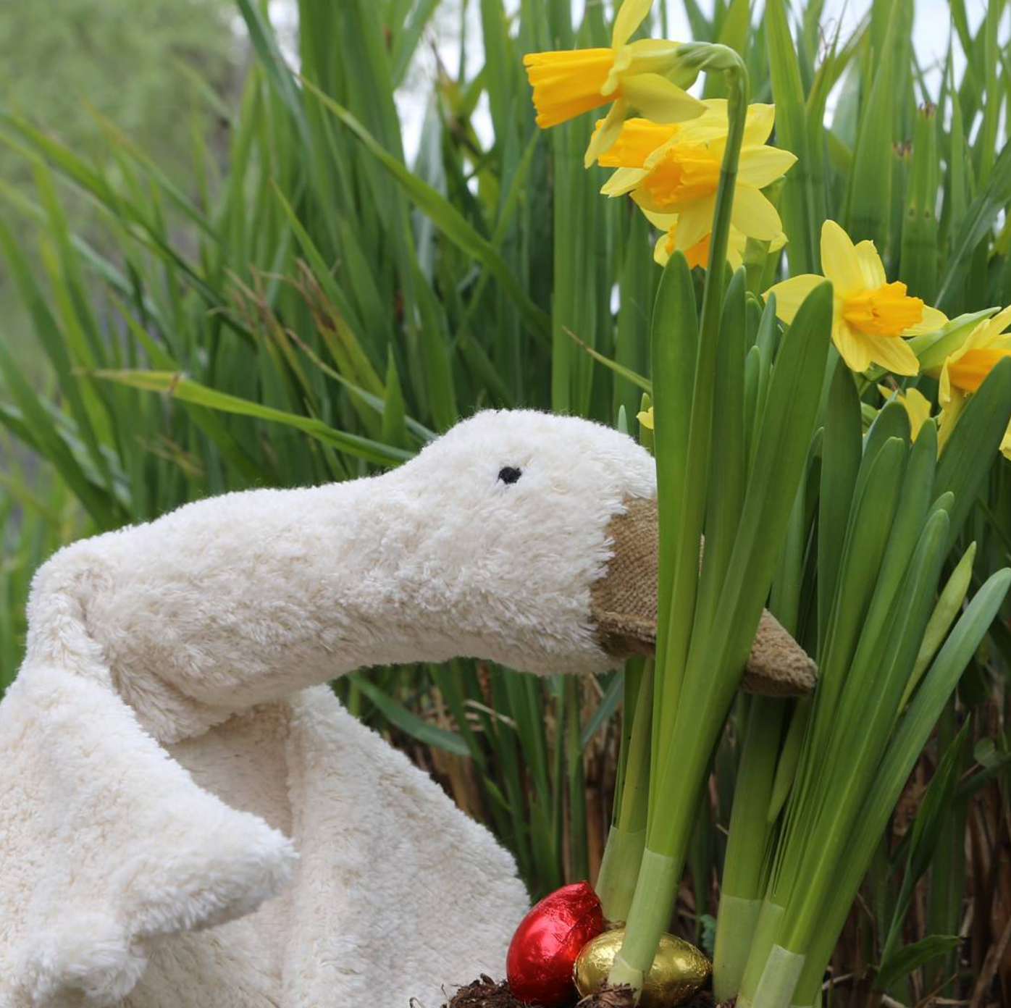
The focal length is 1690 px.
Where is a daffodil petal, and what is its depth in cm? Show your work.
Pixel: (660, 98)
Endpoints: (622, 84), (701, 114)
Size in pixels = √((701 - 622)² + (114 - 84)²) = 85 px
Actual size ≈ 2.1 cm
Depth = focal length × actual size / size in pixels = 1690 × 2.1 / 85 = 41.8 cm
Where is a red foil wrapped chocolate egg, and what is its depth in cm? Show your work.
Pixel: (552, 946)
Endpoints: (523, 1001), (584, 882)
Size in pixels = √((584 - 523)² + (1001 - 882)²) = 134 px
Actual size ≈ 3.7 cm
Depth = focal length × actual size / size in pixels = 1690 × 3.7 / 134 = 46.7 cm
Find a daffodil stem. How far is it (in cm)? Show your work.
Pixel: (681, 610)
Endpoints: (638, 985), (730, 51)
Size in pixels = √((730 - 638)² + (985 - 51)²) = 939 px
Actual size ≈ 24.6 cm
Depth = focal length × actual size / size in pixels = 1690 × 24.6 / 939 = 44.3 cm
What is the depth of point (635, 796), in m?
0.48
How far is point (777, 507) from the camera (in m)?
0.42
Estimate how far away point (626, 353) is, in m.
0.59
